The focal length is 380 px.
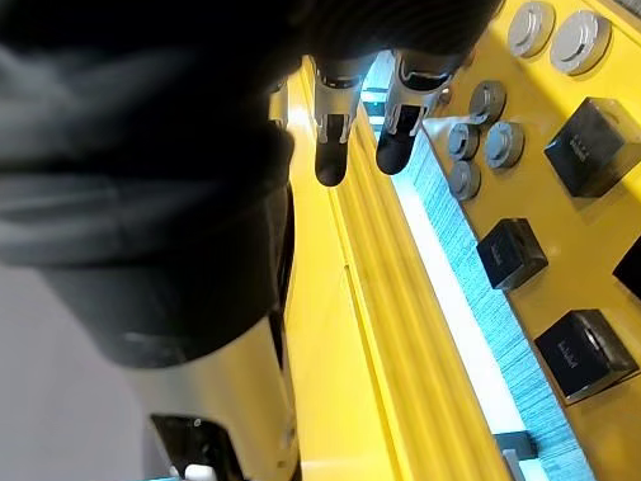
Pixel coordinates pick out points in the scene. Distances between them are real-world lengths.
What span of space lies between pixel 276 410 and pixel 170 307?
48 millimetres

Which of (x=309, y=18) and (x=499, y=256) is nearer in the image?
(x=309, y=18)

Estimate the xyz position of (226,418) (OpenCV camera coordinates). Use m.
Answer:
(-0.023, 0.044, 0.095)

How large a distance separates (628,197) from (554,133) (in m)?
0.160

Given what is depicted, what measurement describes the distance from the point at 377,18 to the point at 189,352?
0.258 ft

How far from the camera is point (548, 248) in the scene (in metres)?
0.615

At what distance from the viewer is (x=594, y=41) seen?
1.786 feet

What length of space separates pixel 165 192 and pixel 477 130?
2.698 feet

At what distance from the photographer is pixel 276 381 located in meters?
0.101

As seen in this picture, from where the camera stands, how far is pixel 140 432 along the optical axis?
818mm

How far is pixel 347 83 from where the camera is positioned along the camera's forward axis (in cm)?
13.1

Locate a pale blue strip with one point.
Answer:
(457, 265)

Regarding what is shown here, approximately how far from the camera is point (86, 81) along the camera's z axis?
5.1cm

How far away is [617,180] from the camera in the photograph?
0.510 m

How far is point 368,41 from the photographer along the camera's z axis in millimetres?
83

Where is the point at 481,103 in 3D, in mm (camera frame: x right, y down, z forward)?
(310, -263, 754)

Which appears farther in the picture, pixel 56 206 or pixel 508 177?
pixel 508 177

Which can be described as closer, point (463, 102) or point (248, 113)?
point (248, 113)
